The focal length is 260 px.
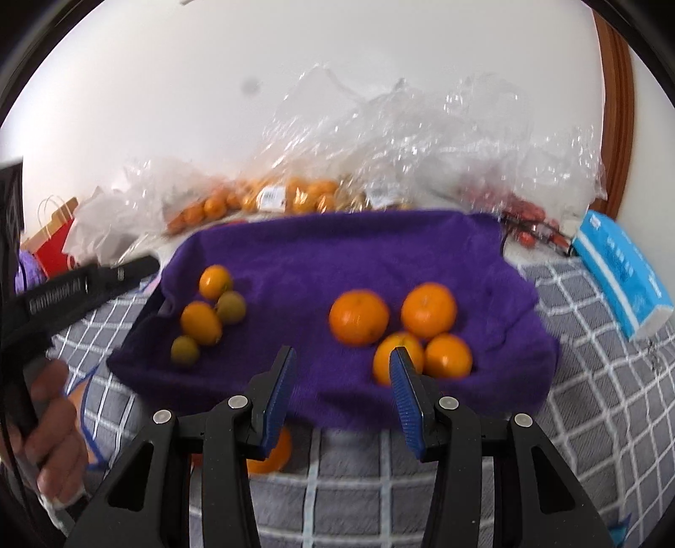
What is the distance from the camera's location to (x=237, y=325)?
0.21m

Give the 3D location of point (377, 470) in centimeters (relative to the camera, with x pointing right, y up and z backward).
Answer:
(2.0, -10.6, -12.2)

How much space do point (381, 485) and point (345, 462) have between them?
2.6cm

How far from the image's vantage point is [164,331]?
19.5cm

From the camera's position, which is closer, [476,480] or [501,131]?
[476,480]

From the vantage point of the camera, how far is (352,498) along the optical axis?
0.360ft

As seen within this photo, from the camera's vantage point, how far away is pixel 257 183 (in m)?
0.37

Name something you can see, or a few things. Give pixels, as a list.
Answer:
- blue tissue pack (625, 274)
- red paper bag (55, 240)

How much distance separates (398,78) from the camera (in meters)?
0.30

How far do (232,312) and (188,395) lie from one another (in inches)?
3.23

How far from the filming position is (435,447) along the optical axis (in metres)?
0.06

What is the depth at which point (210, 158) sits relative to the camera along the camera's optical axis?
41.3 cm

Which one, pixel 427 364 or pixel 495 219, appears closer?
pixel 427 364

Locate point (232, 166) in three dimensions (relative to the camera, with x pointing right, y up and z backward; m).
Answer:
(-0.208, 0.229, -0.422)

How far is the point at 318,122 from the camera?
0.32 meters

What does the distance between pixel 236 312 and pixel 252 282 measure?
5.5 cm

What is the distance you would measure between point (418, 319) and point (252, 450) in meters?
0.14

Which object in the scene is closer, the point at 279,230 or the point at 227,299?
the point at 227,299
